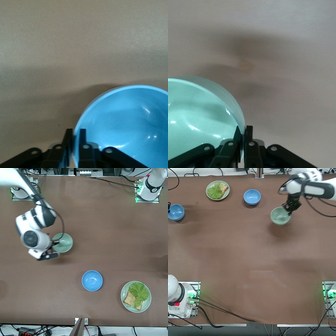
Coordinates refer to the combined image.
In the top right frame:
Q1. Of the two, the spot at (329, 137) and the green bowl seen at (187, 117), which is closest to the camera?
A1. green bowl seen at (187, 117)

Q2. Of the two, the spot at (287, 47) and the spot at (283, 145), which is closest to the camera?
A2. spot at (287, 47)

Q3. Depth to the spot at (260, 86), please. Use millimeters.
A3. 263

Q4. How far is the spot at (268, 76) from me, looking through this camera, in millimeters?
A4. 253

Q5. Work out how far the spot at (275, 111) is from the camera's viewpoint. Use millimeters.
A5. 282

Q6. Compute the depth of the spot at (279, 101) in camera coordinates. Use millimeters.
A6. 272

